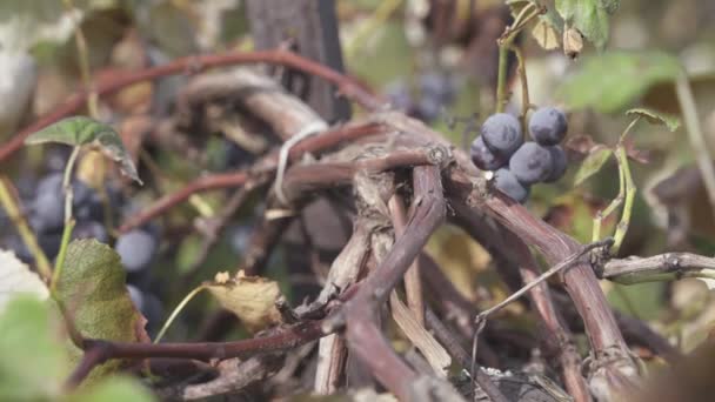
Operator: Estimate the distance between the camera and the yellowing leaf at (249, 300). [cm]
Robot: Somewhere near 58 cm.
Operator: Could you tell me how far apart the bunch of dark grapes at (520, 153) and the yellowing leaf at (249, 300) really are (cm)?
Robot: ~12 cm
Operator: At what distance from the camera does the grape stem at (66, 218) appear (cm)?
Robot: That's 52 cm.
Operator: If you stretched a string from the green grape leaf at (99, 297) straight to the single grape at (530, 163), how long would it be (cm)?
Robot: Roughly 18 cm.
